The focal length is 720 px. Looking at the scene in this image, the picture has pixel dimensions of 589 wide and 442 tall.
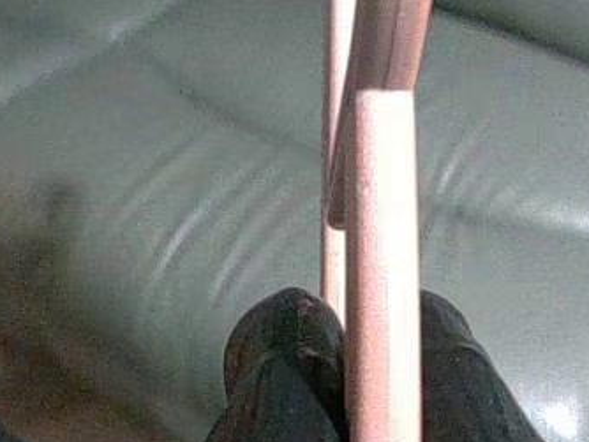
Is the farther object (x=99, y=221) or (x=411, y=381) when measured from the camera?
(x=99, y=221)

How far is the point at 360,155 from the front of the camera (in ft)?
0.223

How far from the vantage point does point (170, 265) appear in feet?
1.696

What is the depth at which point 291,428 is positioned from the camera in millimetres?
63

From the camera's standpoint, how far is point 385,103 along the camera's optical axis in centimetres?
6.9

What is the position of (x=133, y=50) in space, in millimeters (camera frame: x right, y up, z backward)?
(-163, 171, -733)

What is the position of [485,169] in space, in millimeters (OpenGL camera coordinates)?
(162, 43, -616)

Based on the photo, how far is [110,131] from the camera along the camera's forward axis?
603 mm

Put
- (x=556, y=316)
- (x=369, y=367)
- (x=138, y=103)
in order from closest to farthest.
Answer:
1. (x=369, y=367)
2. (x=556, y=316)
3. (x=138, y=103)

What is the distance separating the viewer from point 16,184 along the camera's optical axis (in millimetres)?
566

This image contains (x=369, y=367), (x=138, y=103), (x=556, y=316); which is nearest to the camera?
(x=369, y=367)

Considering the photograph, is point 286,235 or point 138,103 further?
point 138,103

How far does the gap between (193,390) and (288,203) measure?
0.158m

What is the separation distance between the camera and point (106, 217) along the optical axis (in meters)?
0.540

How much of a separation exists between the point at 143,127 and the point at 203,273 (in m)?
0.165

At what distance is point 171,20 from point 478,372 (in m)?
0.763

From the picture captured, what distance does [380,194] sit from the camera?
6.7cm

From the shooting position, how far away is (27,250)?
558mm

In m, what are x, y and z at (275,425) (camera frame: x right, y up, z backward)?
(-0.002, -0.018, -0.064)

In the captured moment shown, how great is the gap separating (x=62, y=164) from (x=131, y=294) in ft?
0.418

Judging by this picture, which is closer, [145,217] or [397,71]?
[397,71]
